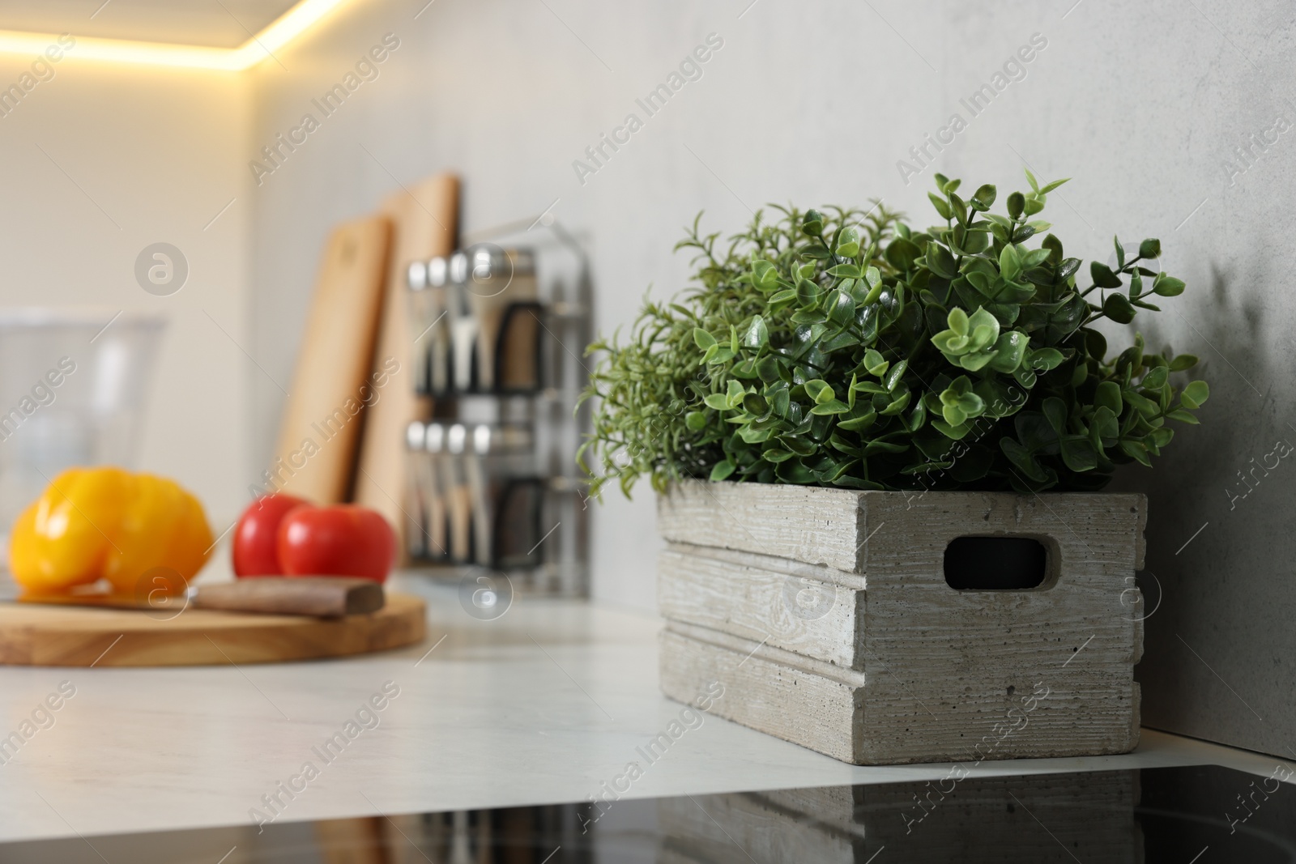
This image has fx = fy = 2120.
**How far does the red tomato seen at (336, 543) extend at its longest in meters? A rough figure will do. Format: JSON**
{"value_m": 0.07}

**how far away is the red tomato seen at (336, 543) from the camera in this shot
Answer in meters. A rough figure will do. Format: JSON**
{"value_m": 1.25}

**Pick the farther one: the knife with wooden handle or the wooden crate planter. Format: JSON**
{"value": "knife with wooden handle"}

